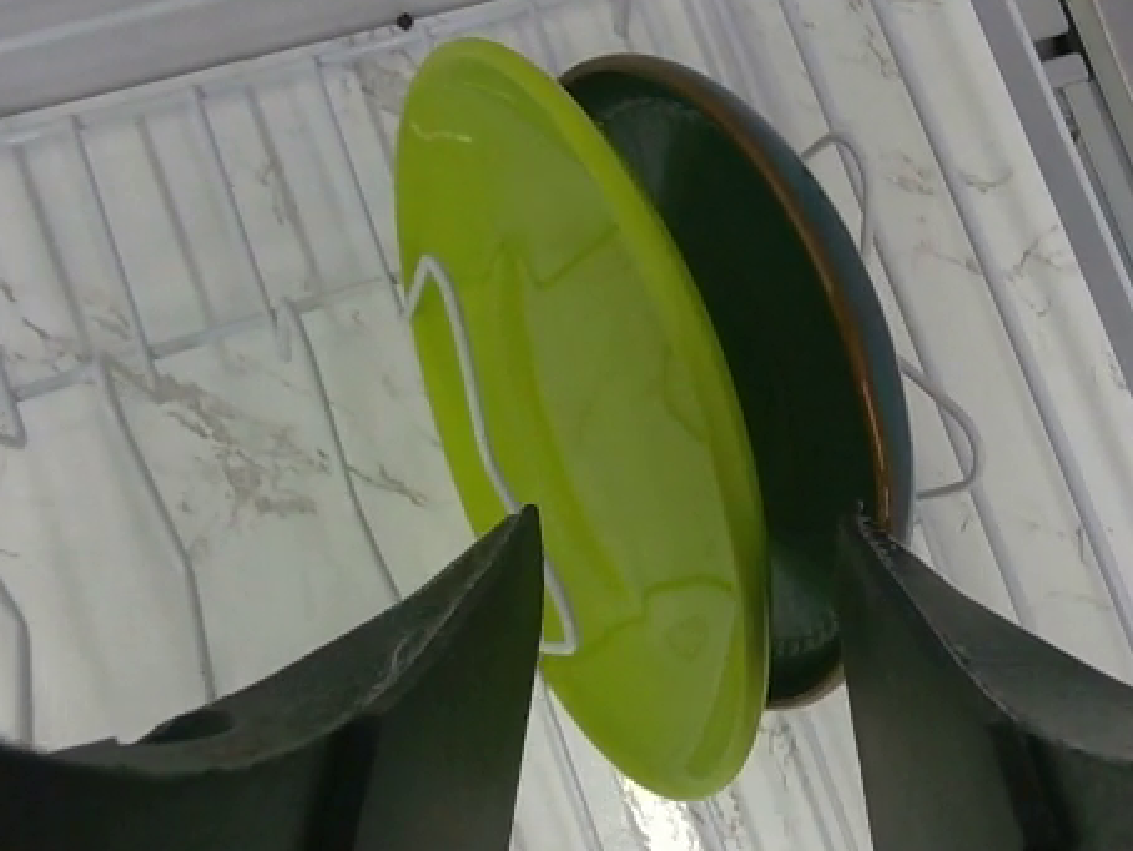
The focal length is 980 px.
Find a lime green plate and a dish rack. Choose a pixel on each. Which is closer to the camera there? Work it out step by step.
Lime green plate: at (607, 403), depth ≈ 16.2 cm
Dish rack: at (180, 477), depth ≈ 25.2 cm
Compare the depths: 16.2 < 25.2
Closer to the camera: lime green plate
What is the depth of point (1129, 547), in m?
0.30
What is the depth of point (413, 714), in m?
0.08
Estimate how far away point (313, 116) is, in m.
0.27
